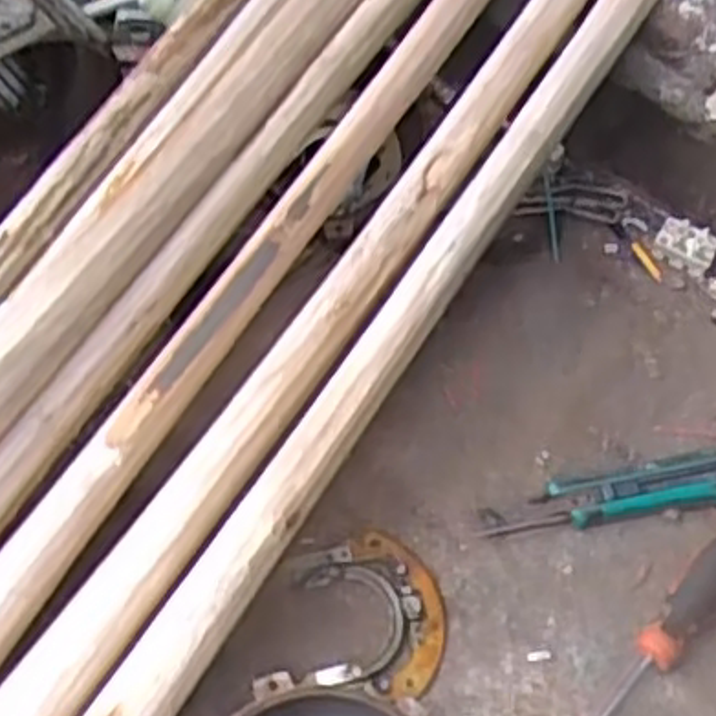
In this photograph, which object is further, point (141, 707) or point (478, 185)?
point (478, 185)

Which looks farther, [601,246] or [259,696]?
[601,246]

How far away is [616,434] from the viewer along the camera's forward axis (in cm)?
76.4

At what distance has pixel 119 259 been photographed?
654mm

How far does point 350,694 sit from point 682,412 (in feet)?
1.046

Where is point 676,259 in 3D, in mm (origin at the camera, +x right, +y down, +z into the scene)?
(246, -77, 836)

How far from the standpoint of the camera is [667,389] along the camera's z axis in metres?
0.784

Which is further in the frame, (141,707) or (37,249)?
(37,249)

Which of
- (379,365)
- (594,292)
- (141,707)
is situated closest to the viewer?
(141,707)

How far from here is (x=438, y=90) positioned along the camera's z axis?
86.2 cm

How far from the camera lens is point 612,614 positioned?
0.695 metres

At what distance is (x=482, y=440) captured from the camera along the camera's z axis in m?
0.751

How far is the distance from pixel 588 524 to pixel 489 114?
28.8 centimetres

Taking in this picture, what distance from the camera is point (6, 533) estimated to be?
631 mm

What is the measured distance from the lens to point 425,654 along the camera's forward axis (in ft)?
2.178

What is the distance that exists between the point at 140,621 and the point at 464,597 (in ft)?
0.696

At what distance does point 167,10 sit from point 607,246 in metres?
0.419

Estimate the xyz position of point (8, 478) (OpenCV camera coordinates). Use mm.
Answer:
(-206, 71, 620)

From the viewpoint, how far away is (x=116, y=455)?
0.630 metres

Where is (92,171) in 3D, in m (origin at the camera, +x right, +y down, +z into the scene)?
(-0.185, -0.130, 0.730)

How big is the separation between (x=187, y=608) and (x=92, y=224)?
0.791ft

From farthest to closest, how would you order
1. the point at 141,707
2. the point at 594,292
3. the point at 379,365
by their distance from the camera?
the point at 594,292 → the point at 379,365 → the point at 141,707

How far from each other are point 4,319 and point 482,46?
402 mm
